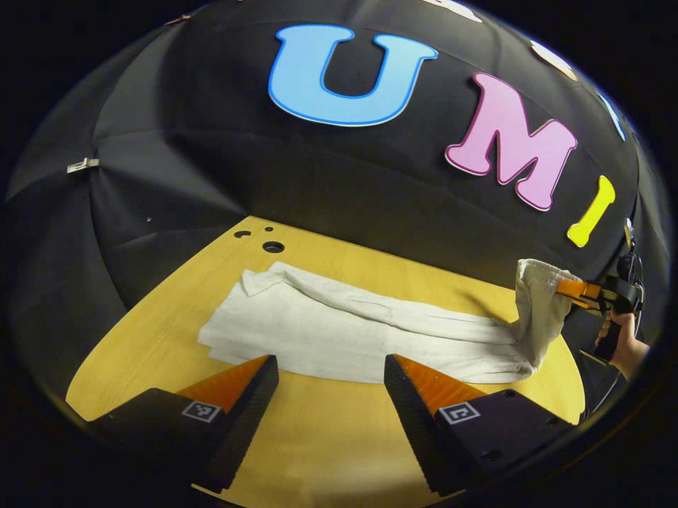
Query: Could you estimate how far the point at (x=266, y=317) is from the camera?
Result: 33.9 centimetres
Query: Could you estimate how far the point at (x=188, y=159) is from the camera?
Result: 46.2 centimetres
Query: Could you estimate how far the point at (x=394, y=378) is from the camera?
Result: 11.3 centimetres
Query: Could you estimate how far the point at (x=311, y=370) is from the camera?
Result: 27.1 centimetres
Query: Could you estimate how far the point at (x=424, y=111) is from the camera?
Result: 34.2 centimetres
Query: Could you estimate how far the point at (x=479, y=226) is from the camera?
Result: 50.3 centimetres
